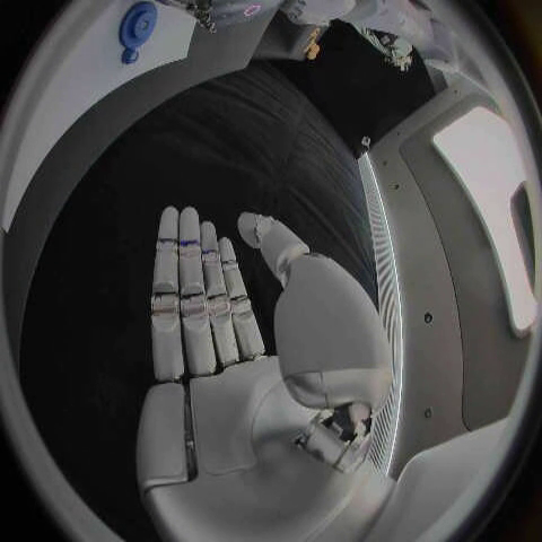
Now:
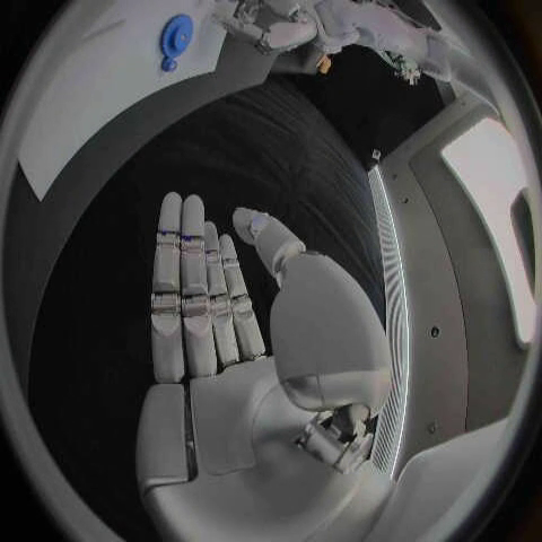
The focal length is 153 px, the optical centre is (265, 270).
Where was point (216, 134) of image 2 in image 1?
[198, 125]
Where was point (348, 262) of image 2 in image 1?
[340, 252]
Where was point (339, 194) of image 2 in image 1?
[329, 183]
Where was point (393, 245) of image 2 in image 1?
[384, 232]
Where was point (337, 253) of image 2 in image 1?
[328, 243]
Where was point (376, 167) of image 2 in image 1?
[366, 154]
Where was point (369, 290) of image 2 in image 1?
[362, 279]
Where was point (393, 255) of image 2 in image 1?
[385, 244]
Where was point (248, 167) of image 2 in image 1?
[233, 158]
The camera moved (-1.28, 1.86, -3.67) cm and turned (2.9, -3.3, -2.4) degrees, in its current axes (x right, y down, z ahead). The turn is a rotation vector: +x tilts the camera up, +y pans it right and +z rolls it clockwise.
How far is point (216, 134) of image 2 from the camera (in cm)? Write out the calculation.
In image 1: (198, 125)
Lens distortion: too large to triangulate
Depth ≈ 64.6 cm
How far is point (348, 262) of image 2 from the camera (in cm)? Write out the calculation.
In image 1: (340, 252)
Lens distortion: too large to triangulate
Depth ≈ 112.3 cm
